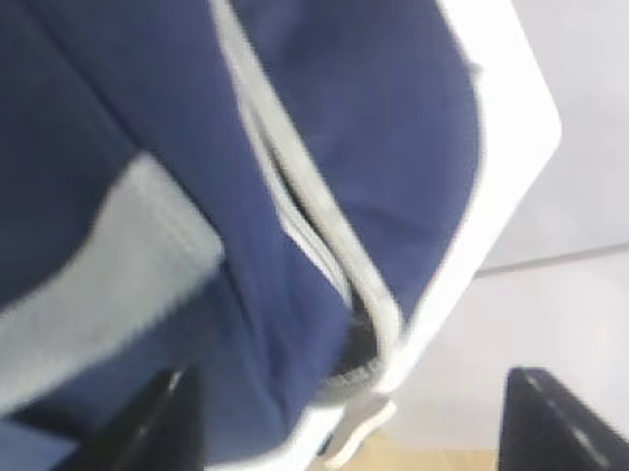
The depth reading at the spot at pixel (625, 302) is 36.6 inches.
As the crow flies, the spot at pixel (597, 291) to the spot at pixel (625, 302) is 1.4 inches.
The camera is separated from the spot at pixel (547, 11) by 27.7 inches.
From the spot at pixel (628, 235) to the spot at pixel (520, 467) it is 32.0 inches.
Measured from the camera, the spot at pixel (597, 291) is 37.2 inches away.
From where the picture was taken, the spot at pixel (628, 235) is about 33.6 inches away.
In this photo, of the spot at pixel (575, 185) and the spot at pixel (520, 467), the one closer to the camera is the spot at pixel (520, 467).
